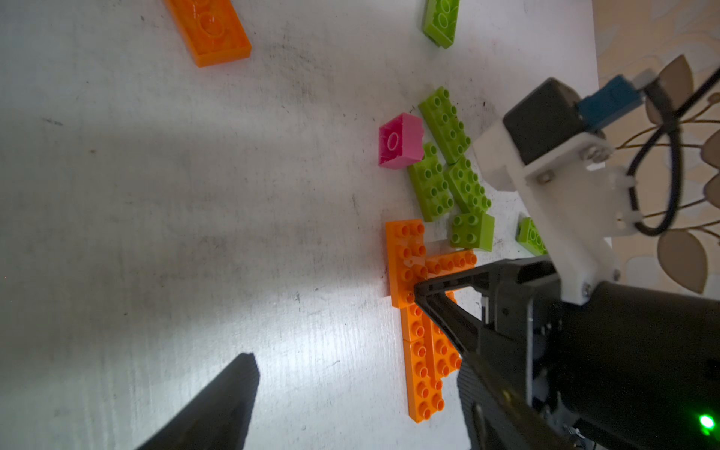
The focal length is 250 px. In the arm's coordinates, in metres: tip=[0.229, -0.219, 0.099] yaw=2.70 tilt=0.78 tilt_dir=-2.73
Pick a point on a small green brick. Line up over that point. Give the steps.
Small green brick: at (473, 227)
Going straight down, the gripper lands at: (288, 316)
Gap right in the image ≈ 0.162 m
Gap up in the image ≈ 0.060 m
Image right, in the arm's axes = (cos(yaw), sin(yaw)) = (cos(2.70), sin(2.70)) = (-0.904, 0.427)
Image up, in the arm's axes = (-sin(yaw), cos(yaw)) = (-0.427, -0.904)
Move = gap right × image right + gap up × image up = 0.162 × (-0.904, 0.427) + 0.060 × (-0.427, -0.904) = (-0.172, 0.015) m
Goal = tip + move = (0.229, -0.219) + (-0.172, 0.015) = (0.057, -0.204) m
Distance to move = √((-0.172)² + 0.015²) = 0.173 m
Already lined up (within 0.02 m)? 0.173 ≥ 0.02, so no
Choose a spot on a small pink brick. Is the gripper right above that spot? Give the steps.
Small pink brick: at (401, 133)
Going straight down, the gripper lands at: (288, 316)
Gap right in the image ≈ 0.073 m
Gap up in the image ≈ 0.123 m
Image right, in the arm's axes = (cos(yaw), sin(yaw)) = (cos(2.70), sin(2.70)) = (-0.904, 0.427)
Image up, in the arm's axes = (-sin(yaw), cos(yaw)) = (-0.427, -0.904)
Move = gap right × image right + gap up × image up = 0.073 × (-0.904, 0.427) + 0.123 × (-0.427, -0.904) = (-0.119, -0.080) m
Goal = tip + move = (0.229, -0.219) + (-0.119, -0.080) = (0.110, -0.299) m
Distance to move = √((-0.119)² + (-0.080)²) = 0.143 m
Lined up (within 0.02 m)? 0.143 ≥ 0.02, so no
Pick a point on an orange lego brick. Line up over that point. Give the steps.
Orange lego brick: at (208, 24)
Going straight down, the gripper lands at: (288, 316)
Gap right in the image ≈ -0.053 m
Gap up in the image ≈ 0.160 m
Image right, in the arm's axes = (cos(yaw), sin(yaw)) = (cos(2.70), sin(2.70)) = (-0.904, 0.427)
Image up, in the arm's axes = (-sin(yaw), cos(yaw)) = (-0.427, -0.904)
Move = gap right × image right + gap up × image up = -0.053 × (-0.904, 0.427) + 0.160 × (-0.427, -0.904) = (-0.020, -0.167) m
Goal = tip + move = (0.229, -0.219) + (-0.020, -0.167) = (0.209, -0.386) m
Distance to move = √((-0.020)² + (-0.167)²) = 0.168 m
Already lined up (within 0.02 m)? 0.168 ≥ 0.02, so no
